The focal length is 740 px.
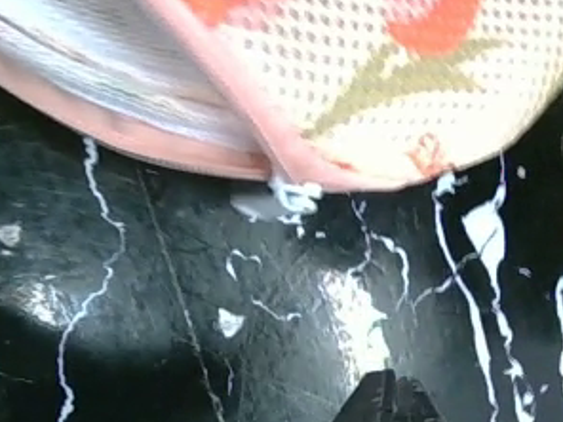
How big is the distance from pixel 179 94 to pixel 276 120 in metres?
0.02

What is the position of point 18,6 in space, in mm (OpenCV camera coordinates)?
(-40, -31, 126)

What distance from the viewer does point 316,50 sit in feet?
0.43

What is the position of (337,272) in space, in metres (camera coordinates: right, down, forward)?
(0.014, 0.015, 0.185)

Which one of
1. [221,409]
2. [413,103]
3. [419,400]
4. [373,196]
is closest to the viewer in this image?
[419,400]

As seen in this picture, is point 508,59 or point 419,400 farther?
point 508,59

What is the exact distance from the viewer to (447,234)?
200 millimetres

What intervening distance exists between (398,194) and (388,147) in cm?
5.0

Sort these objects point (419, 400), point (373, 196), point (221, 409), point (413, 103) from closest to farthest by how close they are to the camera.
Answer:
point (419, 400), point (413, 103), point (221, 409), point (373, 196)

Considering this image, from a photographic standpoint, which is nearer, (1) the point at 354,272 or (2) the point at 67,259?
(2) the point at 67,259

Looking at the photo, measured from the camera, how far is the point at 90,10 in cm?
12.6

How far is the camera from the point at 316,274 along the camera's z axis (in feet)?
0.60

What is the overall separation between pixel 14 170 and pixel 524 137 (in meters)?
0.14

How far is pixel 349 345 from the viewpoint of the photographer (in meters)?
0.18

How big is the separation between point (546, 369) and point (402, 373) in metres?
0.05

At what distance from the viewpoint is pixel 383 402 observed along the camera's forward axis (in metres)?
0.12

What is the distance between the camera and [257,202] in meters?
0.18

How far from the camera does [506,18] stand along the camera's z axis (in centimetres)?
15.4

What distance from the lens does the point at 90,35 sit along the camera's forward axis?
0.13m

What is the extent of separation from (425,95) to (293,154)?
0.099 ft

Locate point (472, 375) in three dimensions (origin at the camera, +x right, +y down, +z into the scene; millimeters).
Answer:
(54, 46, 201)

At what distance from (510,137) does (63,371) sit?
0.350 feet

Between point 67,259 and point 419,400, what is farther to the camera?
point 67,259
